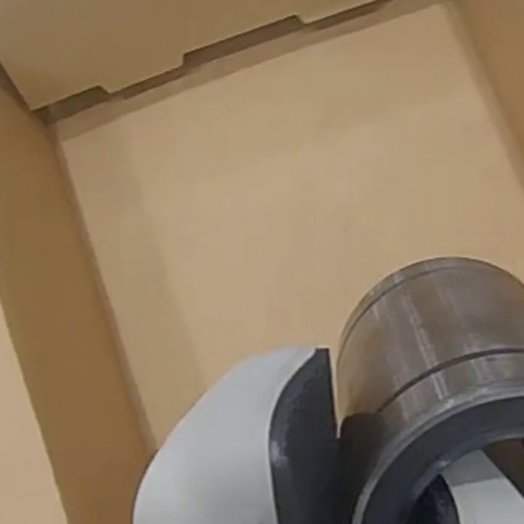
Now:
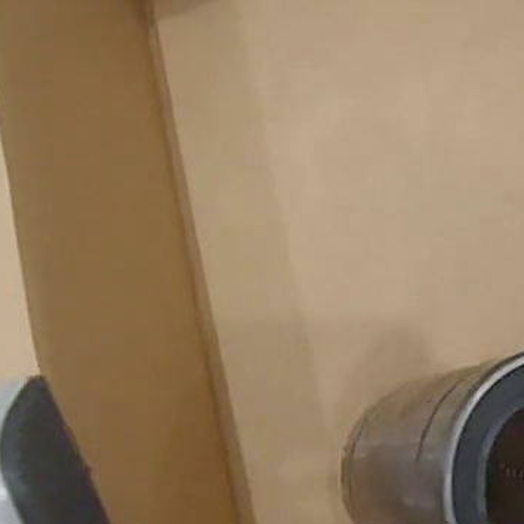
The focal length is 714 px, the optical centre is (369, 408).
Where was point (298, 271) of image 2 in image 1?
[179, 301]
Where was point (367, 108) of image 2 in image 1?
[217, 190]
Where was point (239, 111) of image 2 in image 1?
[126, 199]
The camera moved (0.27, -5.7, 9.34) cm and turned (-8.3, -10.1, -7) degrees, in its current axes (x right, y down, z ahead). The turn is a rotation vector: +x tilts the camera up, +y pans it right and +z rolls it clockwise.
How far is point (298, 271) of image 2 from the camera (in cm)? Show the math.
Match in image 1: (179, 301)
Lens distortion: small
Corrected for the turn = (179, 301) rotated by (8.3, 10.1, 7) degrees = (325, 182)
Disparity in y = 182 - 271 = -89 px
Pixels from centre = 182 - 408 = -226 px
Depth = (focal length × move down - pixels from centre × move ahead) / disparity = (714 × (-5.7) - (-226) × 9.34) / (-89) = (-4069.8 - (-2110.84)) / (-89) = -1958.96 / (-89) = 22.0 cm
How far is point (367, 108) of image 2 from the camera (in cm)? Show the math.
Match in image 1: (217, 190)
Lens distortion: small
Corrected for the turn = (217, 190) rotated by (8.3, 10.1, 7) degrees = (375, 66)
Disparity in y = 66 - 108 = -42 px
Pixels from centre = 66 - 408 = -342 px
Depth = (focal length × move down - pixels from centre × move ahead) / disparity = (714 × (-5.7) - (-342) × 9.34) / (-42) = (-4069.8 - (-3194.28)) / (-42) = -875.52 / (-42) = 20.8 cm
